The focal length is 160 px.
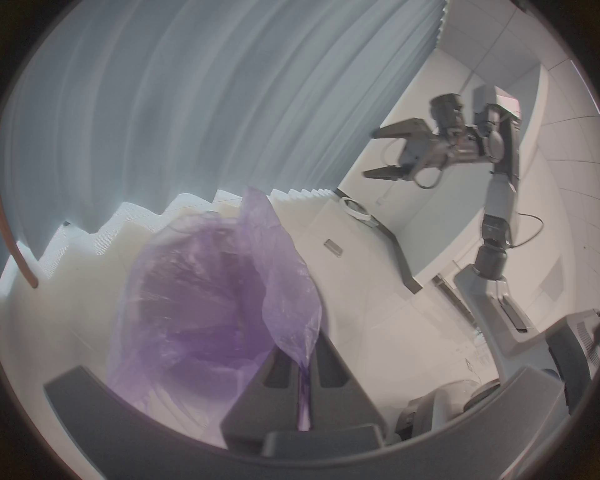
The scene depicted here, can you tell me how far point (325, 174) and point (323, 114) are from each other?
0.675 m

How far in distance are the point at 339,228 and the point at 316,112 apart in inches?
30.70

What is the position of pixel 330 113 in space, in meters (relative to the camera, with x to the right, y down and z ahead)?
(0.176, -0.698, 0.747)

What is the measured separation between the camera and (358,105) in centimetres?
87.9

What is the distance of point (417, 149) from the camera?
19.8 centimetres

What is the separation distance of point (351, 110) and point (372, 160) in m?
1.113

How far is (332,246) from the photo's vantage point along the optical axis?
3.017 ft

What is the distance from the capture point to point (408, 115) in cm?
138.2

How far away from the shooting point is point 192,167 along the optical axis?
45.1 centimetres

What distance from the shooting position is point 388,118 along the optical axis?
58.49 inches

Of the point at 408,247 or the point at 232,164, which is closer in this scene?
the point at 232,164

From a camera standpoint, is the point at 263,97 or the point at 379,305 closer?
the point at 263,97

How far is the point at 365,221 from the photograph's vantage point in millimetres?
1681

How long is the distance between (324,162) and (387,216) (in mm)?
1256

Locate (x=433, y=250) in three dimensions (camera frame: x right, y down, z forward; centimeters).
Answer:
(102.7, 8.0, 101.2)

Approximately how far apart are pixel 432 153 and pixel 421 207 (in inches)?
80.81

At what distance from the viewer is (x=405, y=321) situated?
70.3cm

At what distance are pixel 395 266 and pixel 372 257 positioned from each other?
1.101 feet

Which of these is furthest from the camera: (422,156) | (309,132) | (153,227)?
(309,132)

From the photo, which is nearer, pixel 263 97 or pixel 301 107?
pixel 263 97

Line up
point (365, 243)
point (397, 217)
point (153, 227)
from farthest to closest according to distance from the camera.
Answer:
1. point (397, 217)
2. point (365, 243)
3. point (153, 227)

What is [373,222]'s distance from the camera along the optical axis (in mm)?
1747

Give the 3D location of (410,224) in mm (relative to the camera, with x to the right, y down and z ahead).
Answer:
(1374, -189, 1746)
